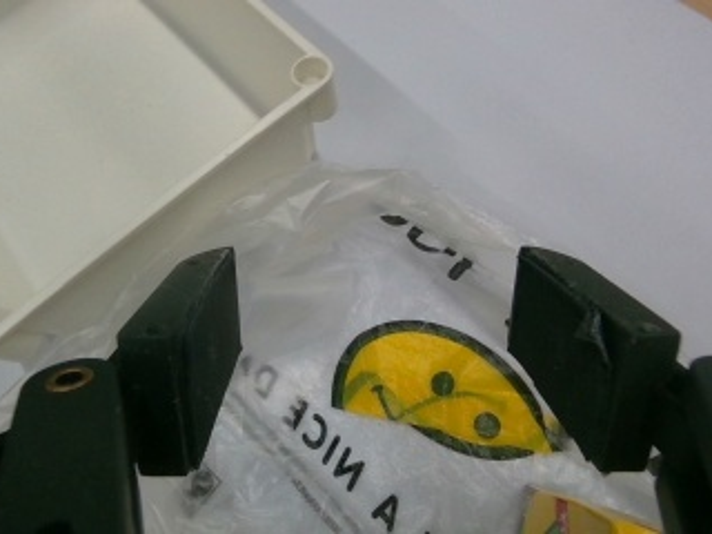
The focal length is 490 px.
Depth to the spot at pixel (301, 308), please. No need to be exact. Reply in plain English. Depth: 25 cm.
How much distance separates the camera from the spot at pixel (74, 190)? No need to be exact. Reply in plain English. Estimated at 30 cm.
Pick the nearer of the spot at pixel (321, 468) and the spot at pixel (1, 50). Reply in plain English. Pretty sure it's the spot at pixel (321, 468).
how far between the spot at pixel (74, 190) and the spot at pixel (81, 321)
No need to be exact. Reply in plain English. They're about 12 cm apart.
